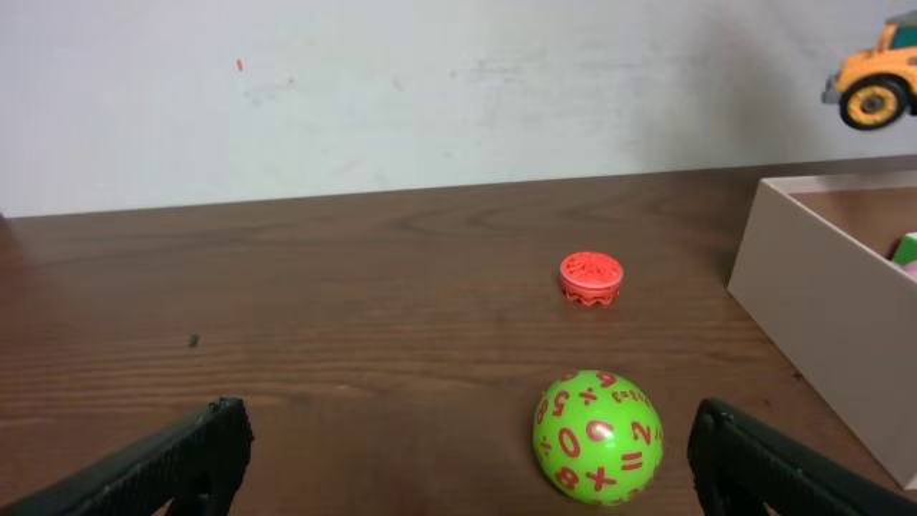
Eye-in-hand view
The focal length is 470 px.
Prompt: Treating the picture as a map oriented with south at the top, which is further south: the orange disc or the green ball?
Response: the orange disc

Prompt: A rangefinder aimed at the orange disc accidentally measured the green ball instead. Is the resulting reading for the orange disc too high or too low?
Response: too low

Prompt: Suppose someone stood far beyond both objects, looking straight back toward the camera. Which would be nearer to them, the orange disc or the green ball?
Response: the orange disc

